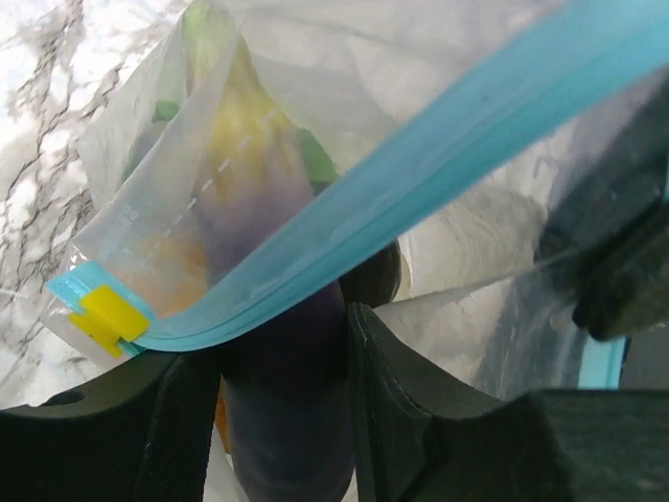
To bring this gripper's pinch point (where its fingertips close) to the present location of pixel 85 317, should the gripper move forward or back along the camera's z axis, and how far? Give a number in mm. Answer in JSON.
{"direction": "back", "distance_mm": 51}

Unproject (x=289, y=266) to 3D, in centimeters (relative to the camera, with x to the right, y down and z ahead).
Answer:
(-0.9, 0.3, 8.5)

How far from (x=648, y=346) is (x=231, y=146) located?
458 millimetres

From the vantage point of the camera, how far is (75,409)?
62 millimetres

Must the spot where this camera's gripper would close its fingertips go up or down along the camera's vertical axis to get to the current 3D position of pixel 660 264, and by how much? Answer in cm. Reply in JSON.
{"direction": "up", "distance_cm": 1.9}

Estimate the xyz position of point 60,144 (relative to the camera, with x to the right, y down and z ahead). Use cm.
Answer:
(-18.2, -7.0, 28.9)

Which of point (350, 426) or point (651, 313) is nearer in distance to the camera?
point (651, 313)

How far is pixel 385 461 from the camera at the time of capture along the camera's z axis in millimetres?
88

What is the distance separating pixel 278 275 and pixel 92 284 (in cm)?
4.5

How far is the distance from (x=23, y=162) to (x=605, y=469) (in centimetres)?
33.6

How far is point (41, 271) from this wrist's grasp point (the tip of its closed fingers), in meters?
0.198

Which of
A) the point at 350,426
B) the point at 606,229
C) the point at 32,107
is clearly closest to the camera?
the point at 606,229

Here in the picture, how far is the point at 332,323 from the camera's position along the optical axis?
0.128 metres

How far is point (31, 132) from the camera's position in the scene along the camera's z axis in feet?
0.932

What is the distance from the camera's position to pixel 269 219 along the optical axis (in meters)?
0.122

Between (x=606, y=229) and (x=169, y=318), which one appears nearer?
(x=606, y=229)

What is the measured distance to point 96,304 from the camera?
0.096m

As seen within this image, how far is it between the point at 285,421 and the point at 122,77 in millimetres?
296

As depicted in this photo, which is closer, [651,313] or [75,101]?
[651,313]

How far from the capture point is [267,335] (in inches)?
4.69

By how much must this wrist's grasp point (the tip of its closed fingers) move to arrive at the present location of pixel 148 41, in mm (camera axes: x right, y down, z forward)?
(-125, -179, 187)

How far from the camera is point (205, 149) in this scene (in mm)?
121

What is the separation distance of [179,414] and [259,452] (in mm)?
43

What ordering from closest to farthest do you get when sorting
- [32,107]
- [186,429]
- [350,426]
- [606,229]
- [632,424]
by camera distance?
1. [632,424]
2. [606,229]
3. [186,429]
4. [350,426]
5. [32,107]

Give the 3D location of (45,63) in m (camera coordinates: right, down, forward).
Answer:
(-0.200, -0.130, 0.301)

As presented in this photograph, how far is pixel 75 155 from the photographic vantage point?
291 mm

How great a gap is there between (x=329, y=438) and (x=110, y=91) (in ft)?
0.965
